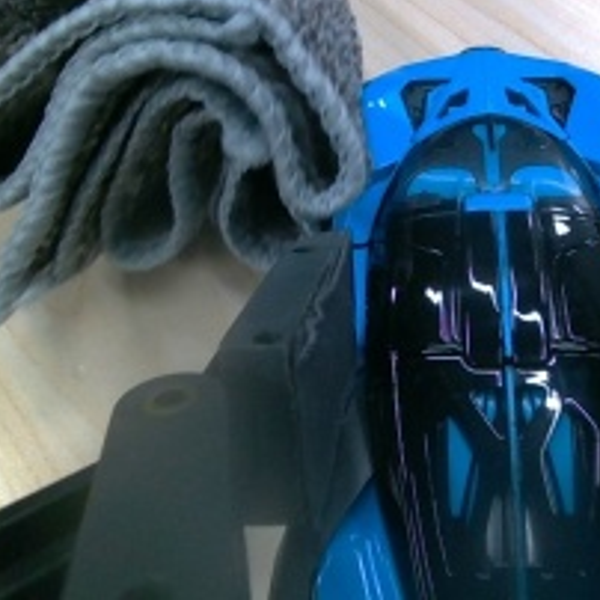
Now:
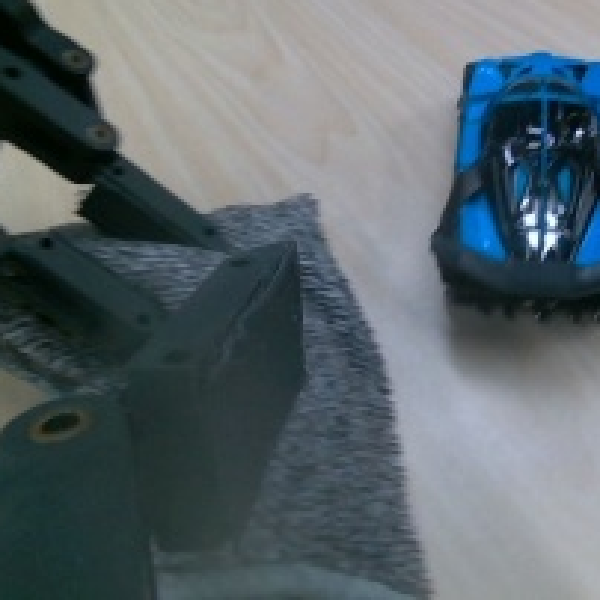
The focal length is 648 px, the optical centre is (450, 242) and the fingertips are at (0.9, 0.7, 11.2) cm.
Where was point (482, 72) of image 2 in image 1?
[379, 109]
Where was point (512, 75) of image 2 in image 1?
[431, 110]
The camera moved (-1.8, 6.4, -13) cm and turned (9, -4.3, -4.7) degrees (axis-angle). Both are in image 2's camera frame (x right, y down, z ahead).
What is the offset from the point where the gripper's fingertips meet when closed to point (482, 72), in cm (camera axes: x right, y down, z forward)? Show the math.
In image 1: (379, 109)
Lens distortion: small
With the camera's turn undone = (379, 109) rotated by (-9, 4.3, 4.7) degrees = (436, 210)
Shift in y = 210 − 72 = 138 px
Pixels from centre = 210 − 242 = -32 px
Depth = (focal length × move down − pixels from centre × move ahead) / shift = (648 × 6.4 − (-32) × (-13)) / 138 = (4147.2 − 416) / 138 = 3731.2 / 138 = 27.0 cm
Right of the camera = (x − centre x) × depth / focal length = (482 − 450) × 27.0 / 648 = 1.3 cm
Down from the camera = (y − centre y) × depth / focal length = (72 − 242) × 27.0 / 648 = -7.1 cm
Offset = (right, down, depth) − fingertips = (1.3, -7.1, 27.0) − (0.9, 0.7, 11.2) = (0.4, -7.8, 15.8) cm
Between the fingers? no
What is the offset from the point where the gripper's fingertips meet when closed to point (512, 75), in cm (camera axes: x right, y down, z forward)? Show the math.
In image 1: (431, 110)
Lens distortion: small
With the camera's turn undone = (431, 110) rotated by (-9, 4.3, 4.7) degrees = (486, 214)
Shift in y = 214 − 75 = 139 px
Pixels from centre = 214 − 242 = -28 px
Depth = (focal length × move down − pixels from centre × move ahead) / shift = (648 × 6.4 − (-28) × (-13)) / 139 = (4147.2 − 364) / 139 = 3783.2 / 139 = 27.2 cm
Right of the camera = (x − centre x) × depth / focal length = (512 − 450) × 27.2 / 648 = 2.6 cm
Down from the camera = (y − centre y) × depth / focal length = (75 − 242) × 27.2 / 648 = -7.0 cm
Offset = (right, down, depth) − fingertips = (2.6, -7.0, 27.2) − (0.9, 0.7, 11.2) = (1.7, -7.7, 16.0) cm
Between the fingers? no
